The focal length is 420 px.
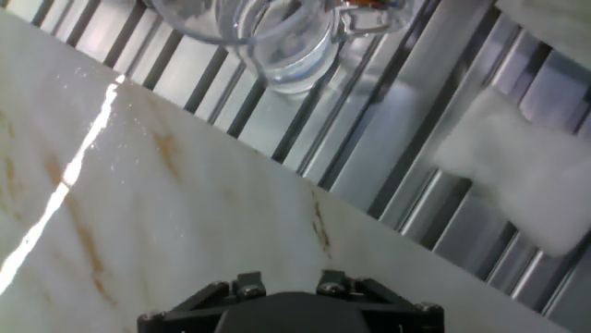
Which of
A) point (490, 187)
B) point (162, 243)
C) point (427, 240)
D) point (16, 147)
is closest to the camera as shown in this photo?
point (490, 187)

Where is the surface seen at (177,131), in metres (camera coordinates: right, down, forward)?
(-0.092, -0.024, 0.319)

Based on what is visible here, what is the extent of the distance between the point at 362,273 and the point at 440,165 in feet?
0.296

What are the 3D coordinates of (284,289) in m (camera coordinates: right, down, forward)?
(-0.010, 0.090, 0.298)

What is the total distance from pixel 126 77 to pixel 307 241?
0.192 meters

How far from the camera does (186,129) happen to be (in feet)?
1.044

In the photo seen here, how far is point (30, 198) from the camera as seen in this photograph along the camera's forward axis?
341mm

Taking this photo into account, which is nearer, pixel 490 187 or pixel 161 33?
pixel 490 187

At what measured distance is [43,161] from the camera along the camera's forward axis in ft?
1.116

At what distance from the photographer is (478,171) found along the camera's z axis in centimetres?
26.2

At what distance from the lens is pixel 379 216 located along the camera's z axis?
29.0 centimetres

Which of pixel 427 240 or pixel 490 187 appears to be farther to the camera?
pixel 427 240

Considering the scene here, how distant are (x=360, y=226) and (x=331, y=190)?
33 millimetres

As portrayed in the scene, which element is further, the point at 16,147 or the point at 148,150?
the point at 16,147

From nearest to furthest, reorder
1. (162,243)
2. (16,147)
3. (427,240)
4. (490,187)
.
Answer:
(490,187)
(427,240)
(162,243)
(16,147)

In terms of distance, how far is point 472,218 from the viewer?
279 millimetres

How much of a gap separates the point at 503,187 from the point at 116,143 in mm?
280

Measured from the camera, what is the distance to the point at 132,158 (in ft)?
1.067

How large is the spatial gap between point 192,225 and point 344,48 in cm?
17.2

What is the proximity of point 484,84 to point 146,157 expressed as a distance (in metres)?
0.251

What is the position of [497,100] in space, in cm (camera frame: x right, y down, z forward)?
(12.6, -3.9, 26.5)

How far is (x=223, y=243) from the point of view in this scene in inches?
12.11

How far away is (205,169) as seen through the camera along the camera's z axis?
1.029ft
